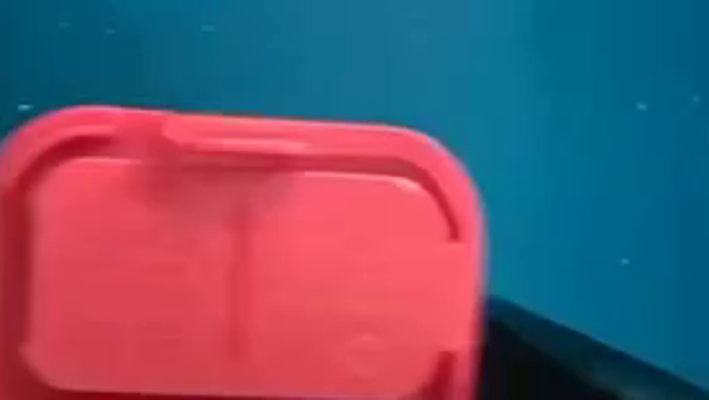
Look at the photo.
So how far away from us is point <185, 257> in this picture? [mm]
It's roughly 72 mm from the lens.
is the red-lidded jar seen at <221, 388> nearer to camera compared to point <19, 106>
Yes
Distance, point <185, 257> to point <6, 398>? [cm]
Close to 2.1 cm.
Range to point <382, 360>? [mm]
I'd say 77 mm.
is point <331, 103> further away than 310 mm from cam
No
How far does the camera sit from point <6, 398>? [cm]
That's 7.0 cm.
